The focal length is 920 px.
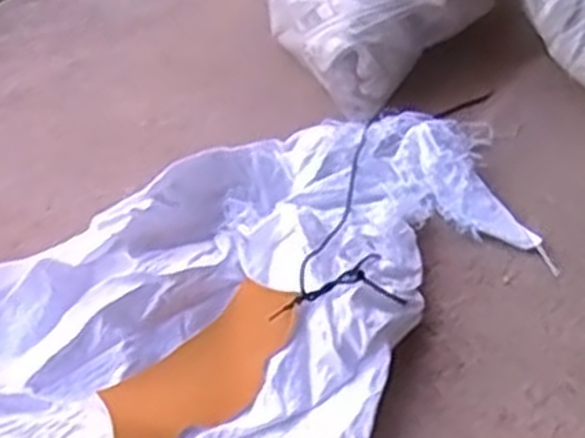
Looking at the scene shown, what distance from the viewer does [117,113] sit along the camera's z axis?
1.276m

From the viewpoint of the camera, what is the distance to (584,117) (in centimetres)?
118.1

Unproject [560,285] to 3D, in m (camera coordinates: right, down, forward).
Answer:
(0.292, 0.072, 1.009)

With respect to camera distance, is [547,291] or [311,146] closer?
[547,291]

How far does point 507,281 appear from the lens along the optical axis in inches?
39.89

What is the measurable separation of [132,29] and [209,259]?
0.542 metres

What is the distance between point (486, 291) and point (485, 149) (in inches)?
8.43

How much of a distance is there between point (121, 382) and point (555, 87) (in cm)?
67.9

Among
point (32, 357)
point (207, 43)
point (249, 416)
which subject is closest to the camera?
point (249, 416)

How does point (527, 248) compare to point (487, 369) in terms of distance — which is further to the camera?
point (527, 248)

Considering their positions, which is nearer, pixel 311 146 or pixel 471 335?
pixel 471 335

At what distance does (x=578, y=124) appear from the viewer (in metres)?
1.170

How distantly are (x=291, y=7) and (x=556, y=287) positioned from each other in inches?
21.71

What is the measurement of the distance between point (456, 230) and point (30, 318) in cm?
48.6

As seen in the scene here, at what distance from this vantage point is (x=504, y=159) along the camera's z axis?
112.2cm

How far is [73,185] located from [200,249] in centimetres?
25.3

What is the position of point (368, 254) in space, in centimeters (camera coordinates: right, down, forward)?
(8.0, 3.6, 97.2)

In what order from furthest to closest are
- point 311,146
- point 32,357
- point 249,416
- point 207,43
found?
point 207,43 > point 311,146 > point 32,357 > point 249,416

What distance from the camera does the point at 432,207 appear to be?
107.7cm

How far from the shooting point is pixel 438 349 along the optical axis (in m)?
0.964

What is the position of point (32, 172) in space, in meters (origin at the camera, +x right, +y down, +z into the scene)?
(-0.345, -0.062, 1.216)

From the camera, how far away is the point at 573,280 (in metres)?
1.013

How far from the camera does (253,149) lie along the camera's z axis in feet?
3.735
